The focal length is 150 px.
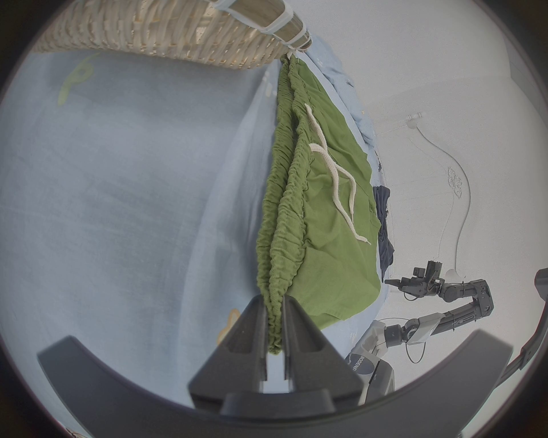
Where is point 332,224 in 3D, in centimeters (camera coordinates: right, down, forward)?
(5.7, 0.6, 13.8)

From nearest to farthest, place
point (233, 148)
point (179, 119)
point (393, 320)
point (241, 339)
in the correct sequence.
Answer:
point (241, 339) < point (179, 119) < point (233, 148) < point (393, 320)

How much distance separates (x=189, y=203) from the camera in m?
0.077

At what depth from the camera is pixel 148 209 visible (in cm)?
6.1

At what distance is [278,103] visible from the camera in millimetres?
143

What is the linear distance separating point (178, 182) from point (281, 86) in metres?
0.181

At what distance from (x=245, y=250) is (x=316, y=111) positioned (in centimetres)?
18.4

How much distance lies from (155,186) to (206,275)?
5.7 cm

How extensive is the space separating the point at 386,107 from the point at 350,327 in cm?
195.2

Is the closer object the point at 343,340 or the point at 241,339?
the point at 241,339

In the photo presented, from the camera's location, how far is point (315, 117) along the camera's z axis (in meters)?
0.156

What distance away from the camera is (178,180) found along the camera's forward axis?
2.90 inches

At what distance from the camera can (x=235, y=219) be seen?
0.320 ft

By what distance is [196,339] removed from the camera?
6.6 centimetres

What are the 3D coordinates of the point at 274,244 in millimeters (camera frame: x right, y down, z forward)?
(0, 16, 89)

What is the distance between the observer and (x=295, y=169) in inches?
4.40

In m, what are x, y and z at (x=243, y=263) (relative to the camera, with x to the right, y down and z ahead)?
(-0.021, 0.031, 0.098)

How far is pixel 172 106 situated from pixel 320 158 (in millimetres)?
137

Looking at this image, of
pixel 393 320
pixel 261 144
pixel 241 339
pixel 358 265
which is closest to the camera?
pixel 241 339

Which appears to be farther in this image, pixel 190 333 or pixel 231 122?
pixel 231 122

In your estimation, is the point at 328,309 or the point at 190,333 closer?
the point at 190,333

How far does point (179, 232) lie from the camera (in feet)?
0.234

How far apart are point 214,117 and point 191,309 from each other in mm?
129
